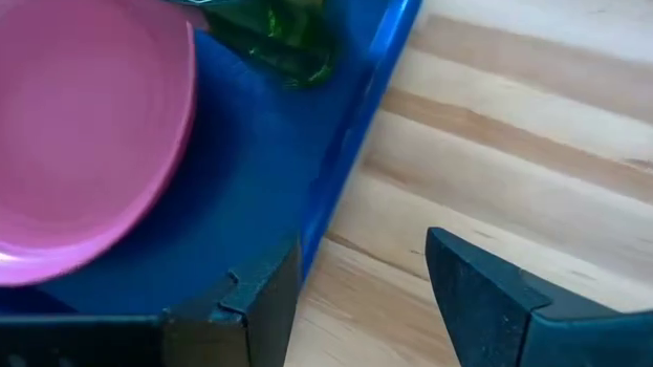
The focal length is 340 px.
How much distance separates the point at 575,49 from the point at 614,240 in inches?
4.54

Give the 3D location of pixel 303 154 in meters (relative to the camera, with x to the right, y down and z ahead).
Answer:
(-0.015, -0.019, 0.224)

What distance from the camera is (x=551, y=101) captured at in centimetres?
20.0

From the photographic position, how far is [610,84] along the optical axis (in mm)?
195

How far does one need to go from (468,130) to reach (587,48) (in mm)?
86

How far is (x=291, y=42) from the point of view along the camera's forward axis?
173mm

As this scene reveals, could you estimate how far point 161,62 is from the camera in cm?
23.2

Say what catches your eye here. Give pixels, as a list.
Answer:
- cup (277, 36)

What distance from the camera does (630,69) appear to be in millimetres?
194

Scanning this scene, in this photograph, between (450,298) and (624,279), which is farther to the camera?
(624,279)

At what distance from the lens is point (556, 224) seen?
0.195m

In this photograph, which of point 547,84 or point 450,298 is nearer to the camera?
point 450,298

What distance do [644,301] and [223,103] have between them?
11.09 inches

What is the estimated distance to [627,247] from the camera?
0.187 m

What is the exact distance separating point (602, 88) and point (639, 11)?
5.1cm

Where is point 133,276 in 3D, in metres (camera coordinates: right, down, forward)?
(-0.133, 0.064, 0.238)

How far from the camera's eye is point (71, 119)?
24.6 centimetres
